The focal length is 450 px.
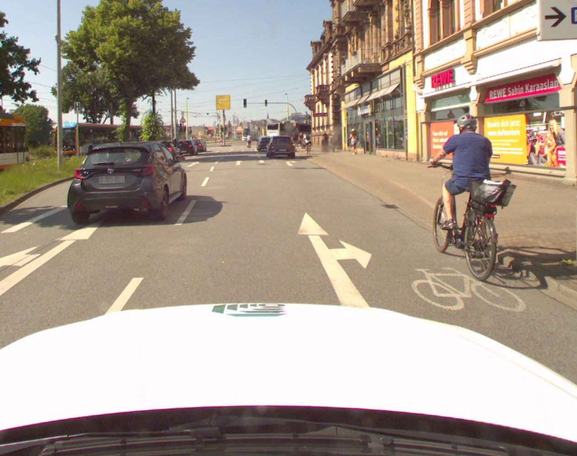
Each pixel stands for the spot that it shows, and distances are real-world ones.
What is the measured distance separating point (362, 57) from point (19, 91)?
48.1m

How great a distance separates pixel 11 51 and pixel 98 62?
2784cm

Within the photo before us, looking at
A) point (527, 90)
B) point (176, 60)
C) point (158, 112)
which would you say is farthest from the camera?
point (158, 112)

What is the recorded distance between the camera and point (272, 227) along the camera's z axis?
7.50 meters

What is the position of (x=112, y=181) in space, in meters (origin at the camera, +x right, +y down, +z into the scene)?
(-2.98, -0.76, 7.33)

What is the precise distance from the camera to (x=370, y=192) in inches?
475

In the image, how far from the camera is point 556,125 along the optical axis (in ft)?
41.4

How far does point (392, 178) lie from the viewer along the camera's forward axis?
15.2 metres

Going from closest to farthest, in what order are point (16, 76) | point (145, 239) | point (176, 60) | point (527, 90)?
point (145, 239)
point (527, 90)
point (176, 60)
point (16, 76)

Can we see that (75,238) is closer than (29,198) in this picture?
Yes

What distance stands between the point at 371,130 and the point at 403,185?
17.3m

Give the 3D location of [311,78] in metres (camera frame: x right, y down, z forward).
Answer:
(3.03, -18.88, 55.80)

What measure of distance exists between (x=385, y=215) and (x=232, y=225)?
309cm

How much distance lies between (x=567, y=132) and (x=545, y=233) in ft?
21.6

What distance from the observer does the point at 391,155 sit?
25.6m

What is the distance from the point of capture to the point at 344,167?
20.7 meters

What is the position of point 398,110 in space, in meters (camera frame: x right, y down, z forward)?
(5.82, -6.18, 23.77)

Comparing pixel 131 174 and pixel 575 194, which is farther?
pixel 131 174

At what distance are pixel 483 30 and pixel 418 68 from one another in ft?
18.8

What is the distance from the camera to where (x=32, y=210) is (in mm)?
10037

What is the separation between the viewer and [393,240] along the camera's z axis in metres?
6.92

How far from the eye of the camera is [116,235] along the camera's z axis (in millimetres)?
7040

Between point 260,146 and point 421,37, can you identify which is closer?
point 421,37
